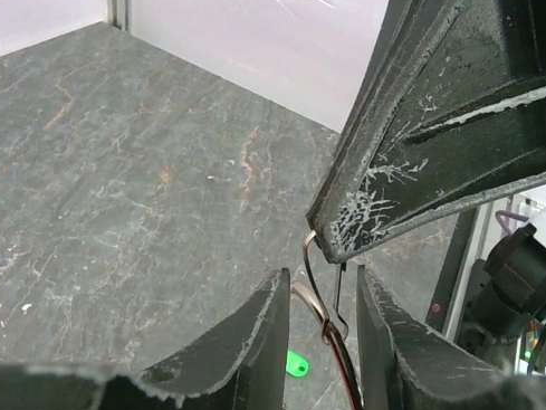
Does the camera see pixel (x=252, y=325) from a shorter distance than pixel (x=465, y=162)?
yes

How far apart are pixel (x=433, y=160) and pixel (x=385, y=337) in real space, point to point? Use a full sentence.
Between pixel (x=433, y=160) and pixel (x=385, y=337), the distance is 5.5cm.

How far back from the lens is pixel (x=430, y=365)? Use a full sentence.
The distance from the camera to pixel (x=430, y=365) comes out to 7.6cm.

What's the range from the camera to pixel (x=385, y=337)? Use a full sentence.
The picture puts pixel (x=385, y=337) at a depth of 9.0cm.

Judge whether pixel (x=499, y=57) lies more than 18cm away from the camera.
no

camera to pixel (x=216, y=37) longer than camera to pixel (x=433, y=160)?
yes

